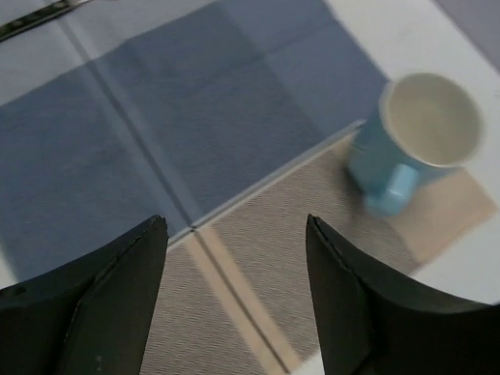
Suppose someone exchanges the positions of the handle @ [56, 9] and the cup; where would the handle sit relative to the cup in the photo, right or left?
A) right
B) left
A)
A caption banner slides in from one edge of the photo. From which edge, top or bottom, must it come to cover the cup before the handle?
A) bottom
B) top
A)
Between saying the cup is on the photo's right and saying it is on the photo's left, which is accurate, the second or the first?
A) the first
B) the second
A)
